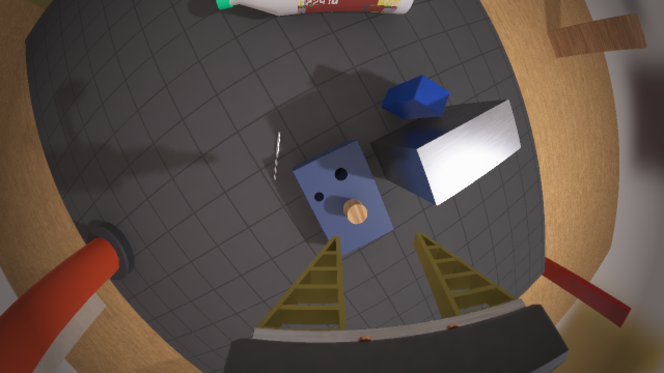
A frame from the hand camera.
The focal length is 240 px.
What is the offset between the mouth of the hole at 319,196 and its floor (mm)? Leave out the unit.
19
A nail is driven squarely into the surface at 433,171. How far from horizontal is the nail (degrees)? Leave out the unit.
90
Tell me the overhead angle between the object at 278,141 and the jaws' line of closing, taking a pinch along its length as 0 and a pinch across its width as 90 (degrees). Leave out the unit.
82
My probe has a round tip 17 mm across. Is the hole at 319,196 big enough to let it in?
no
